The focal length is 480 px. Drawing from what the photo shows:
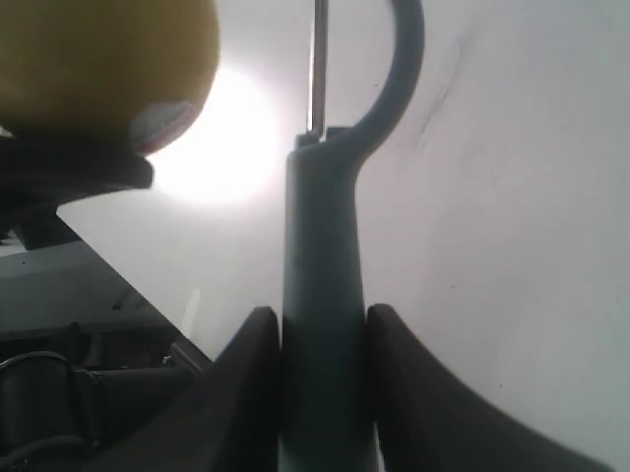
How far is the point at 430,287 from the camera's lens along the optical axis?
294mm

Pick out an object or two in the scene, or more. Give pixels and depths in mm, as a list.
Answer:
- peeler (320, 247): 110 mm

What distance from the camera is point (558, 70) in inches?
10.34

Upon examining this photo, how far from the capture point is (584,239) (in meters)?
0.24

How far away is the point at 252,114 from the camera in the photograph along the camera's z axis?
474 millimetres

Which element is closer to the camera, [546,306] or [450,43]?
[546,306]

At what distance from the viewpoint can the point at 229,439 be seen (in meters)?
0.07

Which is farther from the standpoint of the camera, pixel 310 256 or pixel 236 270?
pixel 236 270

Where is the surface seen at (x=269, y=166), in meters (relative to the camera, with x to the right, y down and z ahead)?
(-0.040, -0.044, 0.438)

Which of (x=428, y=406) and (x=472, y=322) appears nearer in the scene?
(x=428, y=406)

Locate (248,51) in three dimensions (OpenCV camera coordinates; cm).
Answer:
(-6.7, -16.9, 50.2)

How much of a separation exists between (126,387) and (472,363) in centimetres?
29.3

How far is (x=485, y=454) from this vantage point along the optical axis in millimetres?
59

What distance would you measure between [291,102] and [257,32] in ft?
0.37

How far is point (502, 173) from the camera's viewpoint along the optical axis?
0.27 metres

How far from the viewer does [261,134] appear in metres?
0.46

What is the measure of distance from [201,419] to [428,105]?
0.927ft
